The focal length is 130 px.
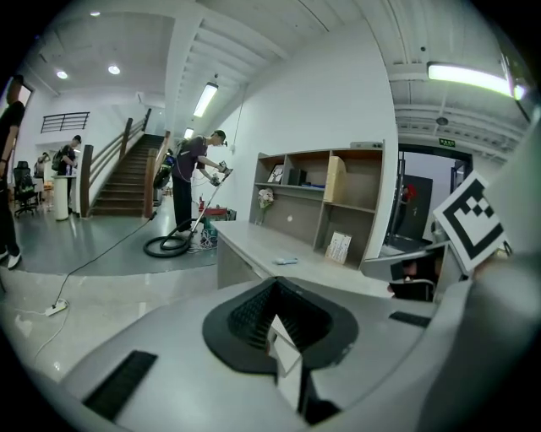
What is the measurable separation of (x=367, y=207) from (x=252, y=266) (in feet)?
2.070

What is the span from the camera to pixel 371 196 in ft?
1.816

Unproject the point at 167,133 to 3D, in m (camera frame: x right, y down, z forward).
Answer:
(-3.050, -2.388, 2.716)

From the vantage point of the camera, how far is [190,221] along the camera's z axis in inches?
59.41

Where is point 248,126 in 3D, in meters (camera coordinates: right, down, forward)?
(-0.327, -1.202, 1.495)

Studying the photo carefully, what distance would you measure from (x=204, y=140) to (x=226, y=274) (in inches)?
60.08

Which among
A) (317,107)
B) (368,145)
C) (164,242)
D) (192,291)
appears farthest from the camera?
(164,242)

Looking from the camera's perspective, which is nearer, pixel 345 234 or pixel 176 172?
pixel 345 234

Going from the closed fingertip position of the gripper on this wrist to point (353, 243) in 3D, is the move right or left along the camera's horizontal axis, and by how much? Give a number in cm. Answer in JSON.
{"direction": "right", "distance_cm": 43.5}

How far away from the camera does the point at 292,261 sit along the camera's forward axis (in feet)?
1.684

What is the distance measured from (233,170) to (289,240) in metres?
1.434

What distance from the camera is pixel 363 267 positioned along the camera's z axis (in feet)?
0.508

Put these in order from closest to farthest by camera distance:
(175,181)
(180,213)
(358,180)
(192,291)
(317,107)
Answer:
(358,180) < (317,107) < (192,291) < (175,181) < (180,213)

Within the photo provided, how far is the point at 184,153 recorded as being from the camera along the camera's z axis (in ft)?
4.085

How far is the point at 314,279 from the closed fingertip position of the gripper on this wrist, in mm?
378

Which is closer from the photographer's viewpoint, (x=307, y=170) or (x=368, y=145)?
(x=368, y=145)

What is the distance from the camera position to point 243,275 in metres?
1.057

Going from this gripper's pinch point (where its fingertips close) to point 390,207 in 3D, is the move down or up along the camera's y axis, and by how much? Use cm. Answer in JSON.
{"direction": "up", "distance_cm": 8.9}

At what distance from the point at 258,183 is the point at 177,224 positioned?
4.363 feet

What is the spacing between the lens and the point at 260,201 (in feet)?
3.335

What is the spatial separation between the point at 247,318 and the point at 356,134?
89.7 cm

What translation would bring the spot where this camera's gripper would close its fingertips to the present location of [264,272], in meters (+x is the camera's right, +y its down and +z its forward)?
(-0.039, 0.166, 0.348)

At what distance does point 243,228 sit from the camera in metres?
0.894

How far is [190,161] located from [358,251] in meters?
1.819

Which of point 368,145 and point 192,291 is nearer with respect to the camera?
point 368,145

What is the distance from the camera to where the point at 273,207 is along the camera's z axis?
1.069 metres

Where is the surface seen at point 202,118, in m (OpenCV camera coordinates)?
(-1.823, -2.531, 2.606)
